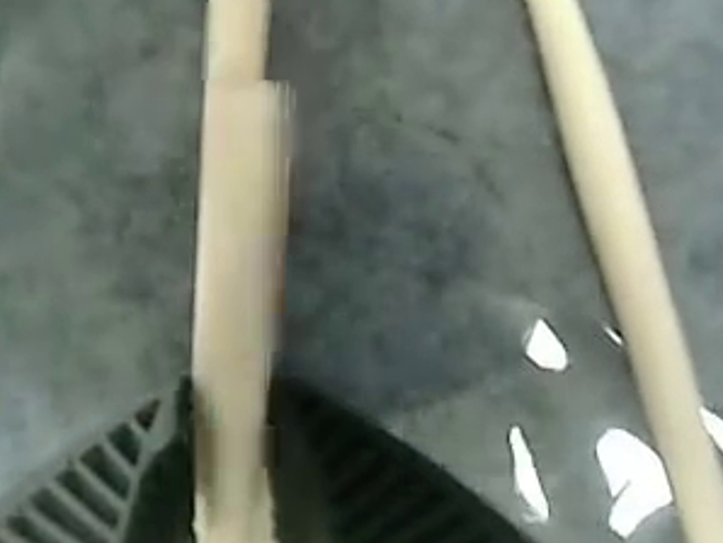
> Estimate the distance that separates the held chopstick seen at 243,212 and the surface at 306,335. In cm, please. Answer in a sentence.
Going straight from the held chopstick seen at 243,212 to the surface at 306,335 covers 2.0 centimeters.
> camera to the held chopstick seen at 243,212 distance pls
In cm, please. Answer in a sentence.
The depth of the held chopstick seen at 243,212 is 12.7 centimeters.
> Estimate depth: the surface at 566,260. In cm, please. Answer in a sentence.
The distance from the camera to the surface at 566,260 is 13.4 centimeters.
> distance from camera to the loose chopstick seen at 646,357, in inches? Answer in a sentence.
The estimated depth of the loose chopstick seen at 646,357 from the camera is 5.3 inches.
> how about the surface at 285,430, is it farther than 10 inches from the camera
no
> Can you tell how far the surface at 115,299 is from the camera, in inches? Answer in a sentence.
Relative to the camera, the surface at 115,299 sits at a depth of 5.5 inches.
